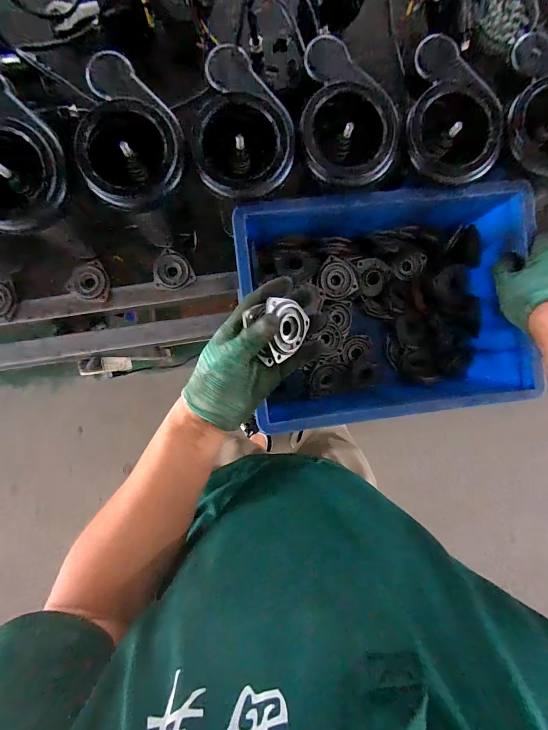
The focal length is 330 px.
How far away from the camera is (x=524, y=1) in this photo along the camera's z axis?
54.7 centimetres

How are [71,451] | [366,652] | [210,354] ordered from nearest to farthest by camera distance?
[366,652] < [210,354] < [71,451]

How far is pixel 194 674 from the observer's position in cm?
17.9

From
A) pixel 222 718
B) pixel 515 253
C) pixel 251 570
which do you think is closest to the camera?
pixel 222 718

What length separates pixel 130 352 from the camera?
0.872 metres

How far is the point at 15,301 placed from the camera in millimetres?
533

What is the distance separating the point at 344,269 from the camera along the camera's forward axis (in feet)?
1.696

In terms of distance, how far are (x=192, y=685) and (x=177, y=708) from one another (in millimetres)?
11

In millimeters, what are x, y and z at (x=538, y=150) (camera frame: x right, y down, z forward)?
(323, -261, 406)

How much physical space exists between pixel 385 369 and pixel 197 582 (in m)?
0.430

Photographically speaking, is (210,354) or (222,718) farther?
(210,354)

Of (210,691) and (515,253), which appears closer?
(210,691)

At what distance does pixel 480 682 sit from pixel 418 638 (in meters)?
0.031

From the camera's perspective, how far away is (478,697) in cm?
16.2

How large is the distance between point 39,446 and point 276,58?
5.150 feet

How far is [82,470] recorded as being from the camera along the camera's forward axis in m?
1.426

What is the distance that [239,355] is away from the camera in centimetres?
31.1

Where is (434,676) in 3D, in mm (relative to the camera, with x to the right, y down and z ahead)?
(83, 161, 167)

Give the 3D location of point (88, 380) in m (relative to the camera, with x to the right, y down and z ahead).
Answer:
(-0.760, 0.065, 1.326)

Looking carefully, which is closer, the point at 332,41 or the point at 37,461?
the point at 332,41

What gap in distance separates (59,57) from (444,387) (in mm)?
794

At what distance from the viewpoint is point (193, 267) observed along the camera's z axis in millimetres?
563

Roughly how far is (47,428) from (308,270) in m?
1.378
